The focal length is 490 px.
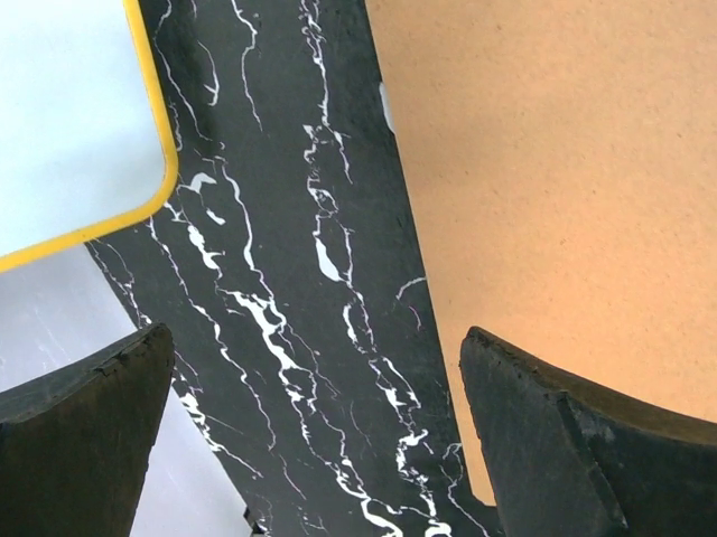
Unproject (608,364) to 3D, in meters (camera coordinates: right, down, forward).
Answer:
(0.126, 0.048, 0.252)

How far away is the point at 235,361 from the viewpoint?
1.027 feet

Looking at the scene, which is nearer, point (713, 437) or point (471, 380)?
point (713, 437)

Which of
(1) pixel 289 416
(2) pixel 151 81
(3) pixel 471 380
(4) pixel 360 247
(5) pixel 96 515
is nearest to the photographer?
(5) pixel 96 515

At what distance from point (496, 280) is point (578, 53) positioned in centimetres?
10.3

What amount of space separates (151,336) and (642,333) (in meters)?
0.222

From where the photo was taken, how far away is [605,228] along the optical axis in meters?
0.216

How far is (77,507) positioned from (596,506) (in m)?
0.091

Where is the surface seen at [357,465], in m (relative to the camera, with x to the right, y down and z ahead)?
(-0.001, 0.141, 0.344)

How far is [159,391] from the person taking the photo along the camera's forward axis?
13.2 cm

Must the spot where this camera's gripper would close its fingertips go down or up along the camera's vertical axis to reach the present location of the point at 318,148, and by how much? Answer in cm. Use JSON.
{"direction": "up", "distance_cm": 7.5}

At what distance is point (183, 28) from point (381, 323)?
175 mm

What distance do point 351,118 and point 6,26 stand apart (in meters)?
0.132

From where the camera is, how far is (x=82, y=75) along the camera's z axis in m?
0.179

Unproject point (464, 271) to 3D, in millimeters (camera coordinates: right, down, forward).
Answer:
(51, 1, 241)

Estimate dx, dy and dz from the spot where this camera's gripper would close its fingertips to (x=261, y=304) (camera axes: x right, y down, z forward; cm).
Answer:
(-4.4, 0.2, 13.4)

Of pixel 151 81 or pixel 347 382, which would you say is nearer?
pixel 151 81

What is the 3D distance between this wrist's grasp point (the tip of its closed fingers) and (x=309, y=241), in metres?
0.109

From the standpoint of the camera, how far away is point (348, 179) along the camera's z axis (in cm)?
22.9

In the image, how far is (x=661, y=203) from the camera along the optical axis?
8.09 inches

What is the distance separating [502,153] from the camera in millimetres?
207

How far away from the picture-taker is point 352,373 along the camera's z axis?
297mm

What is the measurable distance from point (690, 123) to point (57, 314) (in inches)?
14.28

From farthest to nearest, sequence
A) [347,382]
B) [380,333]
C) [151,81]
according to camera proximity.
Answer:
[347,382], [380,333], [151,81]

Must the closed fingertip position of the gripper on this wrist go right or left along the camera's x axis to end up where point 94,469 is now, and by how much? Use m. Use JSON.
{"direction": "left", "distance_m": 0.040}

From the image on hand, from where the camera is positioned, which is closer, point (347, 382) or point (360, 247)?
point (360, 247)

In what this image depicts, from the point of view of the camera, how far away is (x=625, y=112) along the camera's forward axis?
0.623 feet
